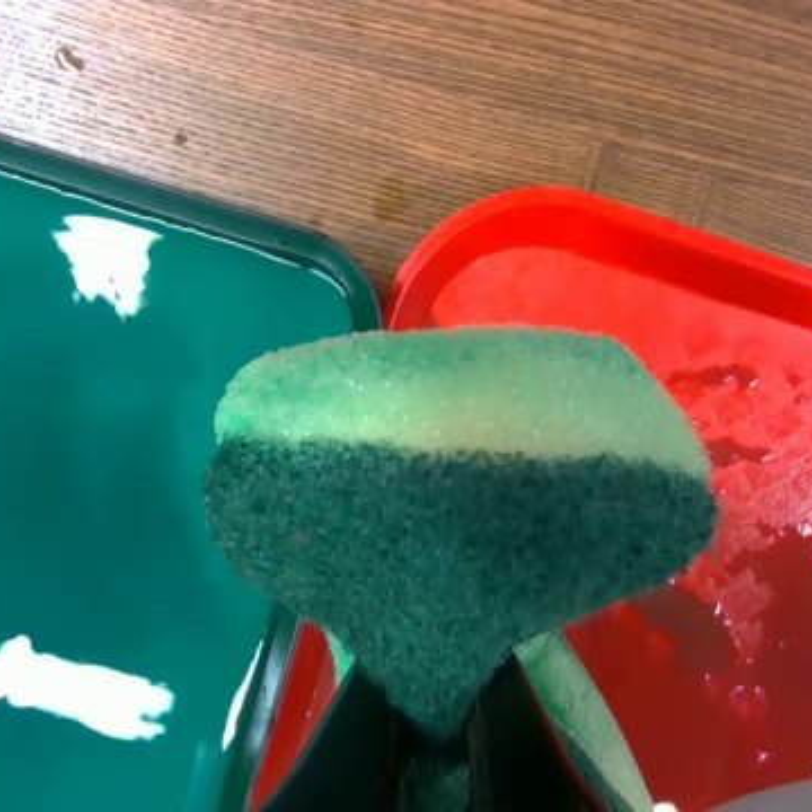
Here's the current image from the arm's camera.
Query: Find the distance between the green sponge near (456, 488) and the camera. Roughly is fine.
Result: 7 cm.
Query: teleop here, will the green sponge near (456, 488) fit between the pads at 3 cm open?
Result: Nope.
